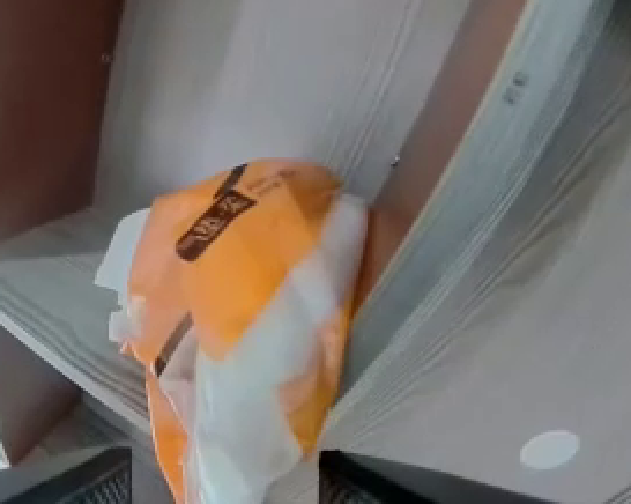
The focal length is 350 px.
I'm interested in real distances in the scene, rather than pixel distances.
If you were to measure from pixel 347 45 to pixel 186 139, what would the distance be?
11.4 centimetres

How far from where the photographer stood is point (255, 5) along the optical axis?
175mm

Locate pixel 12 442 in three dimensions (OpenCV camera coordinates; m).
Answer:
(-0.334, 0.218, 0.265)

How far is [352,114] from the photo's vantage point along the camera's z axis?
18.8 centimetres

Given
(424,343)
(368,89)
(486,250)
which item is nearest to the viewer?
(368,89)

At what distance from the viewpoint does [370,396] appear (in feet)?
0.86

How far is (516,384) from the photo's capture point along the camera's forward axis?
23.2cm

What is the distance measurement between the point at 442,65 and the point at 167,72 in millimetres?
159

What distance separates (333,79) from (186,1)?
0.336ft

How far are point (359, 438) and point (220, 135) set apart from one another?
0.856 ft

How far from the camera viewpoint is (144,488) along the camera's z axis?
351 mm

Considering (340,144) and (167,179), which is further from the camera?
(167,179)

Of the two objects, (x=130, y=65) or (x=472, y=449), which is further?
(x=472, y=449)

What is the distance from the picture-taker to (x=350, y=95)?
0.18 meters

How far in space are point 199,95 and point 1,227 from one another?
15.6 centimetres

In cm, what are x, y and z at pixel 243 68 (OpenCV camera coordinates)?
(-3.7, -10.7, 19.0)

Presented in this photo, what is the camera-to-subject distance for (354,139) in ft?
0.63

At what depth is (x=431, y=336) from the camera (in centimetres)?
23.3

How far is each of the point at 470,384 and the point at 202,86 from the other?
26.7 cm

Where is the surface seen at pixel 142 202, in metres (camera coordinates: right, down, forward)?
(-0.127, -0.040, 0.239)

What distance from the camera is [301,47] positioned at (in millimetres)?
180

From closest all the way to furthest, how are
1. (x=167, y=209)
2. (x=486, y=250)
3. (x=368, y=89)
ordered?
(x=167, y=209)
(x=368, y=89)
(x=486, y=250)

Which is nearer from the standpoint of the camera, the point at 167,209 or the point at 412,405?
the point at 167,209
